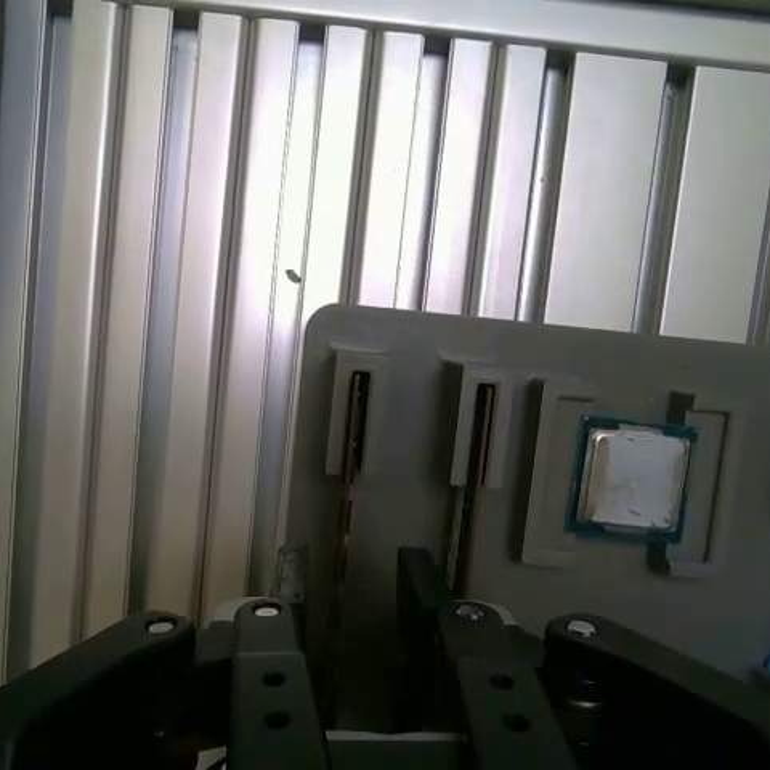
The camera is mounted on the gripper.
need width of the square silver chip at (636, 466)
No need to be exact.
31 mm, roughly.
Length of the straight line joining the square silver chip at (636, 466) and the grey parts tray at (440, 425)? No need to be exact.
Straight line: 60 mm.
